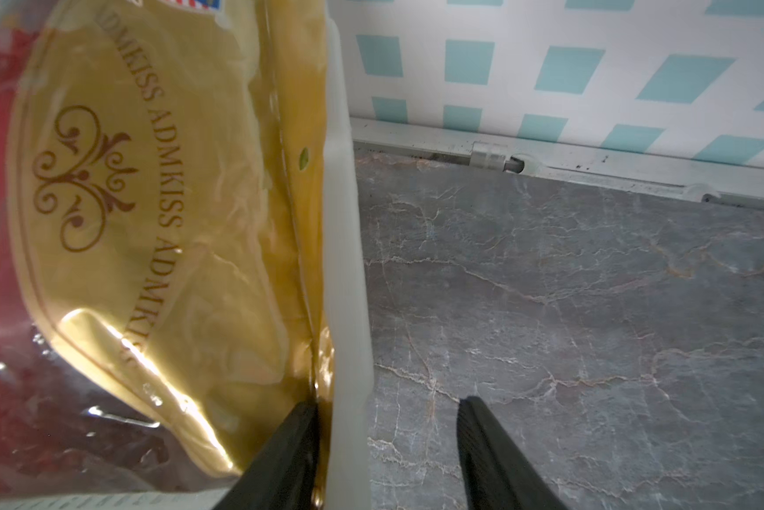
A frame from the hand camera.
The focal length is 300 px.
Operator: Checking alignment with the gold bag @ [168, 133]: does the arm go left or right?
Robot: Left
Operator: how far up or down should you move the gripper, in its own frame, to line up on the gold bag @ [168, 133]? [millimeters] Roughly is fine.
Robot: Up: 79 mm
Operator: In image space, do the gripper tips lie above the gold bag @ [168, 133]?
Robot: No
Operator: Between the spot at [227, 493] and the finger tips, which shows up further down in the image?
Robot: The spot at [227, 493]
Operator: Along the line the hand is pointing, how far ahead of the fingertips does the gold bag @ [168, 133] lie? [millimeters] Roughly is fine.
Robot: 29 mm
